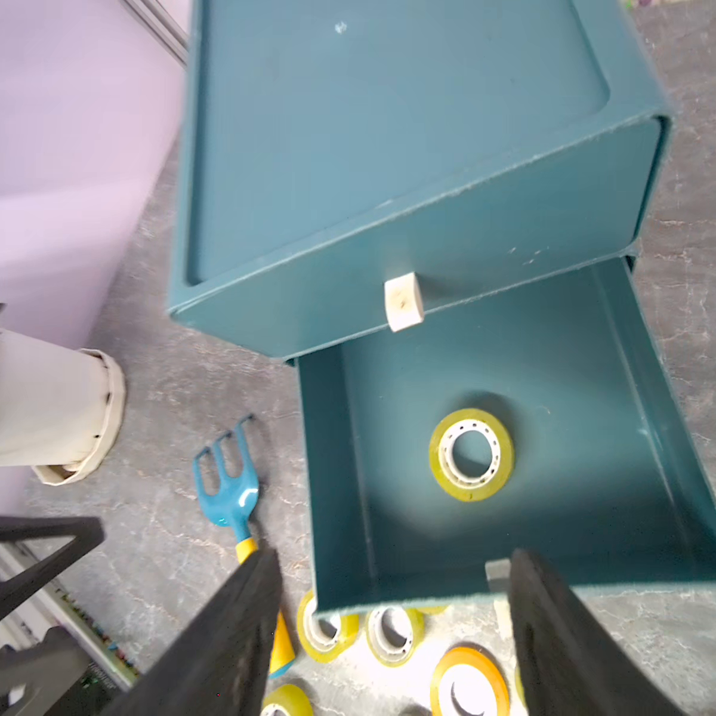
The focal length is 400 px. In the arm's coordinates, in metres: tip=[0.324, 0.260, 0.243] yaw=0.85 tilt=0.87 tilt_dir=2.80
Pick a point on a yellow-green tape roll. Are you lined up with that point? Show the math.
Yellow-green tape roll: at (468, 488)
Where the gripper would land if lowered vertically: (497, 530)
Error right in the image ≈ -0.013 m
Error up in the image ≈ 0.021 m
Image right, in the arm's axes = (cos(yaw), sin(yaw)) = (cos(0.85), sin(0.85)) = (0.660, 0.751)
Image up, in the arm's axes = (-sin(yaw), cos(yaw)) = (-0.751, 0.660)
Move = error right × image right + error up × image up = -0.013 × (0.660, 0.751) + 0.021 × (-0.751, 0.660) = (-0.024, 0.004) m
Goal = tip + move = (0.324, 0.260) + (-0.024, 0.004) = (0.300, 0.264) m
Distance to move = √((-0.024)² + 0.004²) = 0.024 m
Lined up (within 0.02 m)? 0.024 ≥ 0.02, so no
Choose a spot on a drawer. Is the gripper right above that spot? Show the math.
Drawer: at (441, 140)
Where the gripper would land if lowered vertically: (497, 530)
Error right in the image ≈ 0.014 m (as if seen from straight overhead; perspective puts the point's pixel left of the landing spot)
Error up in the image ≈ 0.120 m
Image right, in the arm's axes = (cos(yaw), sin(yaw)) = (cos(0.85), sin(0.85)) = (0.660, 0.751)
Image up, in the arm's axes = (-sin(yaw), cos(yaw)) = (-0.751, 0.660)
Move = error right × image right + error up × image up = 0.014 × (0.660, 0.751) + 0.120 × (-0.751, 0.660) = (-0.081, 0.090) m
Goal = tip + move = (0.324, 0.260) + (-0.081, 0.090) = (0.243, 0.350) m
Distance to move = √((-0.081)² + 0.090²) = 0.121 m
Lined up (within 0.02 m)? 0.121 ≥ 0.02, so no
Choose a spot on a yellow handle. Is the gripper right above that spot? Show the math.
Yellow handle: at (286, 650)
Where the gripper would land if lowered vertically: (497, 530)
Error right in the image ≈ -0.189 m
Error up in the image ≈ -0.098 m
Image right, in the arm's axes = (cos(yaw), sin(yaw)) = (cos(0.85), sin(0.85)) = (0.660, 0.751)
Image up, in the arm's axes = (-sin(yaw), cos(yaw)) = (-0.751, 0.660)
Move = error right × image right + error up × image up = -0.189 × (0.660, 0.751) + (-0.098) × (-0.751, 0.660) = (-0.051, -0.207) m
Goal = tip + move = (0.324, 0.260) + (-0.051, -0.207) = (0.273, 0.053) m
Distance to move = √((-0.051)² + (-0.207)²) = 0.213 m
Lined up (within 0.02 m)? 0.213 ≥ 0.02, so no
